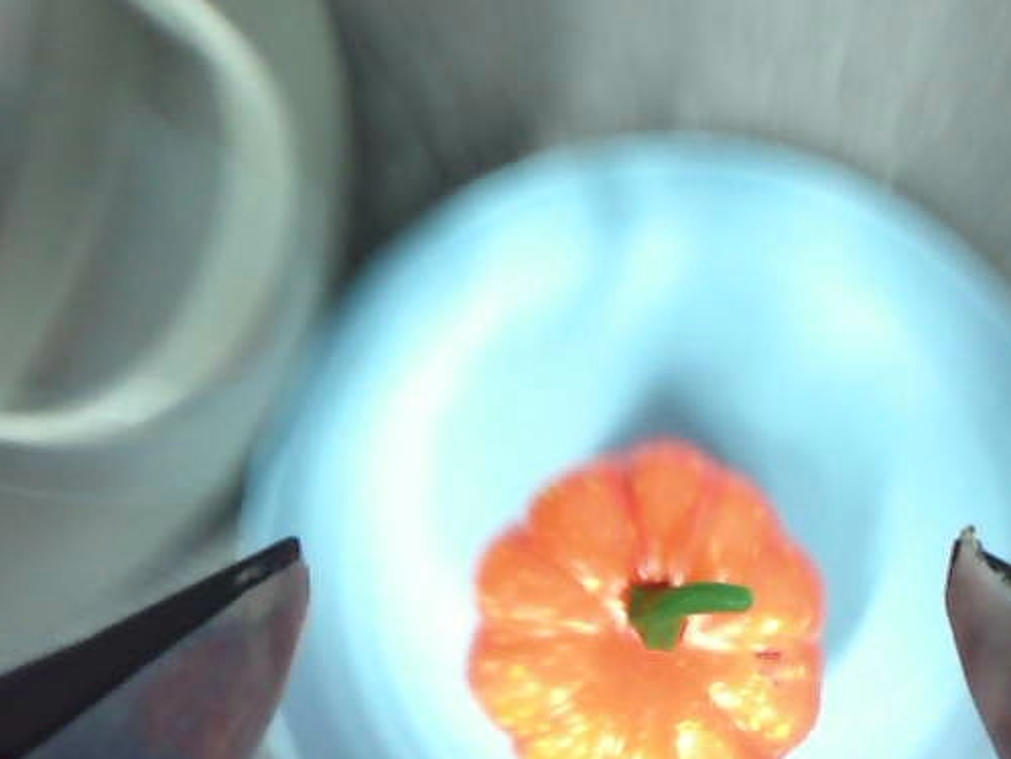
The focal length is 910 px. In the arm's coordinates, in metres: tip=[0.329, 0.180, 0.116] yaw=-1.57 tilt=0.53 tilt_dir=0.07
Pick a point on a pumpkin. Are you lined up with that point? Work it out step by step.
Pumpkin: pixel (648, 654)
Where the gripper would land: (639, 554)
Error right in the picture: about 0.003 m
Error up in the picture: about -0.020 m
Picture right, in the arm's axes = (cos(yaw), sin(yaw)) = (cos(-1.57), sin(-1.57)) = (0.001, -1.000)
Picture up, in the arm's axes = (-sin(yaw), cos(yaw)) = (1.000, 0.001)
Move = error right * picture right + error up * picture up = 0.003 * (0.001, -1.000) + (-0.020) * (1.000, 0.001) = (-0.020, -0.003) m
New position = tip + move = (0.329, 0.180) + (-0.020, -0.003) = (0.309, 0.177) m
Distance to move = sqrt((-0.020)^2 + (-0.003)^2) = 0.02022 m
Lined up (within 0.02 m)? 0.02022 >= 0.02, so no
